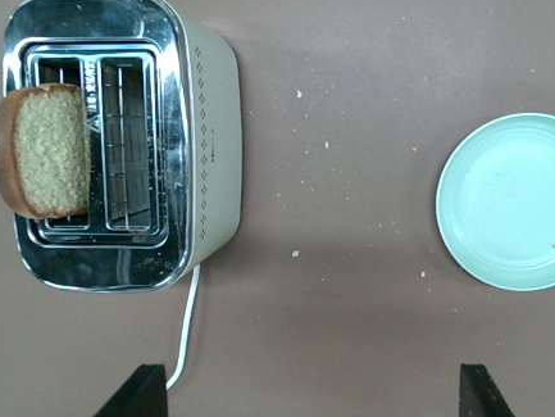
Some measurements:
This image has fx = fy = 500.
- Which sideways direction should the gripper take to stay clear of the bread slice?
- Right.
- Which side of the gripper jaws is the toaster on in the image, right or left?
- Left.
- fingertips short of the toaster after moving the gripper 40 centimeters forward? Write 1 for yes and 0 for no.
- 0
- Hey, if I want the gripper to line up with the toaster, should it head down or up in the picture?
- Up.
